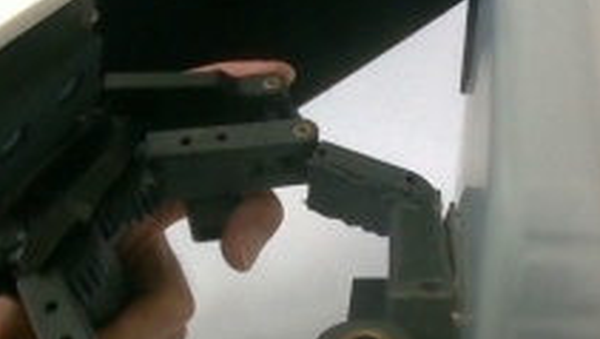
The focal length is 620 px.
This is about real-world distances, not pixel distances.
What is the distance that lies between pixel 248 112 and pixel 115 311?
0.267 ft

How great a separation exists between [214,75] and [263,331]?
0.19 metres

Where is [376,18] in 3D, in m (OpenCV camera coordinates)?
(0.139, -0.264, 1.100)

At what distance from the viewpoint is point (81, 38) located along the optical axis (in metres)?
0.17

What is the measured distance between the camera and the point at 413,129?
0.43 meters

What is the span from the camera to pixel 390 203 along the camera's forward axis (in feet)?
0.58

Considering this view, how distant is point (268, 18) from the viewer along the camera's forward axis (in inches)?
38.39

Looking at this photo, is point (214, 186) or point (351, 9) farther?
point (351, 9)

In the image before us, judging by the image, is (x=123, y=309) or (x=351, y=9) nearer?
(x=123, y=309)

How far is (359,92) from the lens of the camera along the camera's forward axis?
0.50 m

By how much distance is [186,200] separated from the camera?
197mm

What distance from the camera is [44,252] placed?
6.25 inches

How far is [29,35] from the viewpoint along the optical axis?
0.16m

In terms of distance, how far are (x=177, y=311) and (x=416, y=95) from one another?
291 mm

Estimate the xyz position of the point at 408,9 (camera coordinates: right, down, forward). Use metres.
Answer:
(0.201, -0.291, 1.136)

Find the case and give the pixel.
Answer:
(544,158)

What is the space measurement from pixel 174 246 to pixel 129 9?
48.5 cm

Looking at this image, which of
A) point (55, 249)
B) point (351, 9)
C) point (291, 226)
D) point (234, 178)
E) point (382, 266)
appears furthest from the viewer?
point (351, 9)
